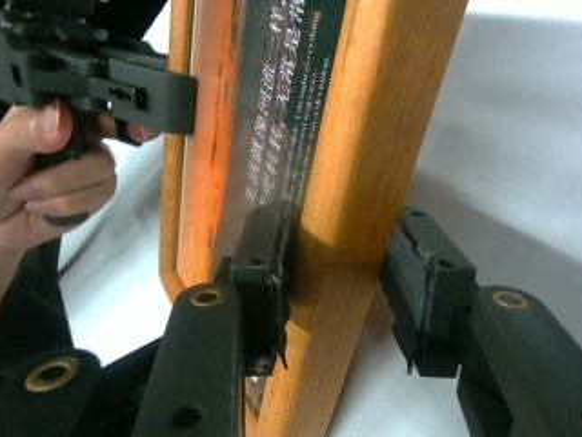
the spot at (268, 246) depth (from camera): 3.4 inches
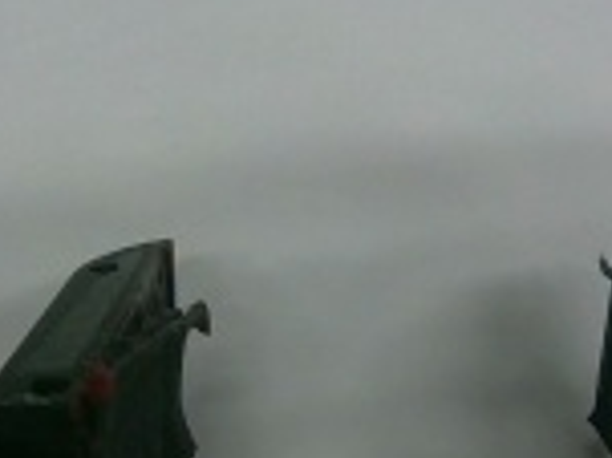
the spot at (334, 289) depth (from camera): 4.7 inches
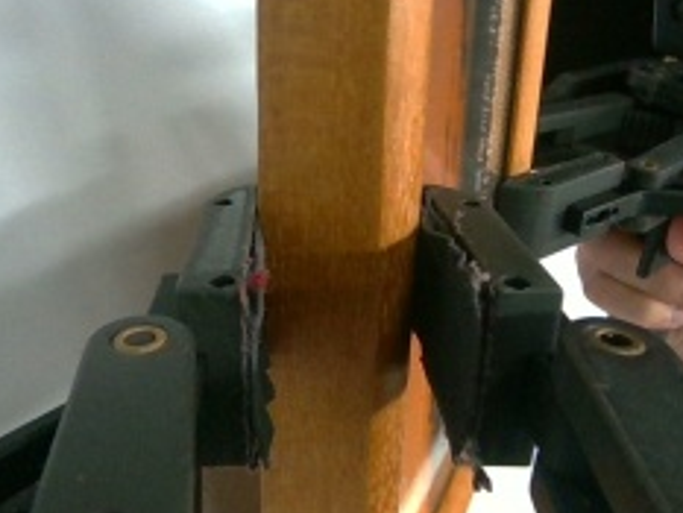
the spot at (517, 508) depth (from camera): 9.8 inches
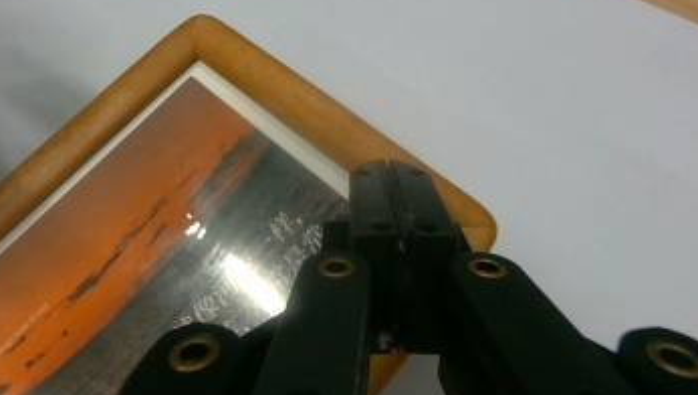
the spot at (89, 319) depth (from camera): 4.3 inches
